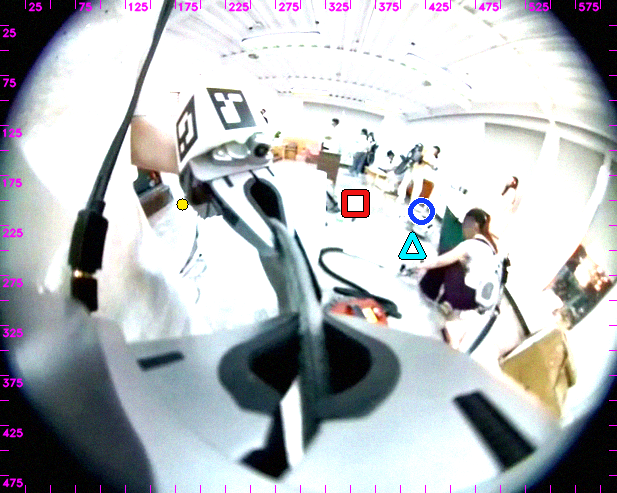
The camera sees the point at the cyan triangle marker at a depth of 175 cm.
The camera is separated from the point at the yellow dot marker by 195 cm.
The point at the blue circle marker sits 285 cm from the camera.
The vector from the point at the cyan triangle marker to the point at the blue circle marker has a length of 178 cm.
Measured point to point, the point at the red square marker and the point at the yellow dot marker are 307 cm apart.
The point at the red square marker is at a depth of 259 cm.
